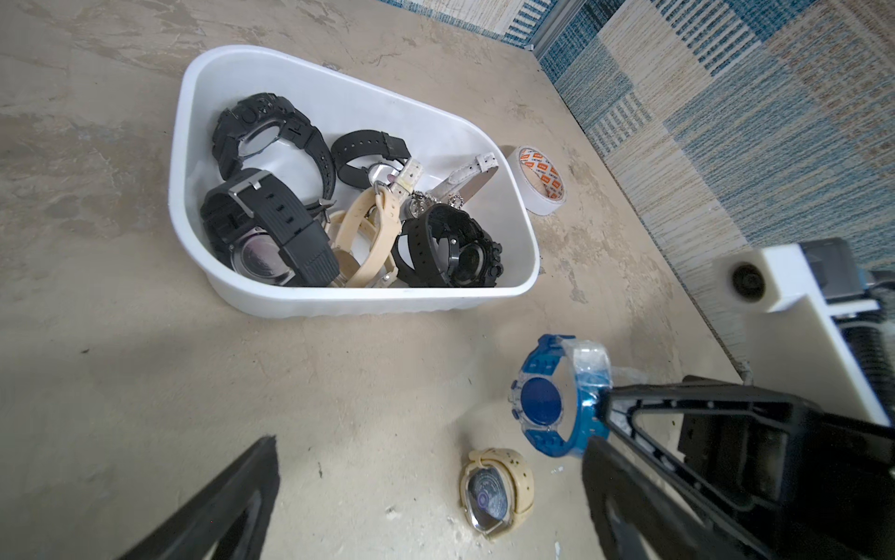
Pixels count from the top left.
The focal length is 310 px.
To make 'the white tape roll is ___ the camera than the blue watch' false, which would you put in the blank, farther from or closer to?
closer to
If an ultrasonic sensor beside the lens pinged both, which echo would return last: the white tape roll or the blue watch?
the white tape roll
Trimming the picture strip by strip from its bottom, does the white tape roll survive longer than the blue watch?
yes
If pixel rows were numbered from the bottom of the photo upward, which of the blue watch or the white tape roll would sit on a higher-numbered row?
the white tape roll
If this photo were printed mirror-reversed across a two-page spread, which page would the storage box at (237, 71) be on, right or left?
right
